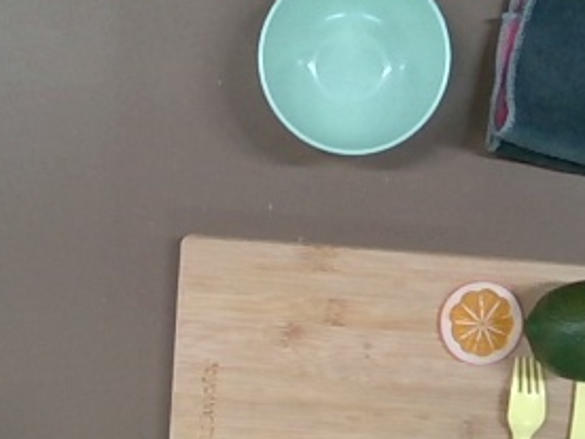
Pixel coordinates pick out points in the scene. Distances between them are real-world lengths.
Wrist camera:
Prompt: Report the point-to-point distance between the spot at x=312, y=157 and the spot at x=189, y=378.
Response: About 17.8 cm.

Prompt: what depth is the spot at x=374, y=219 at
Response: About 58.1 cm.

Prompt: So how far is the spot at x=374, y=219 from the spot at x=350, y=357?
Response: About 9.8 cm.

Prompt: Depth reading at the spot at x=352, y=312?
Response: About 57.2 cm.

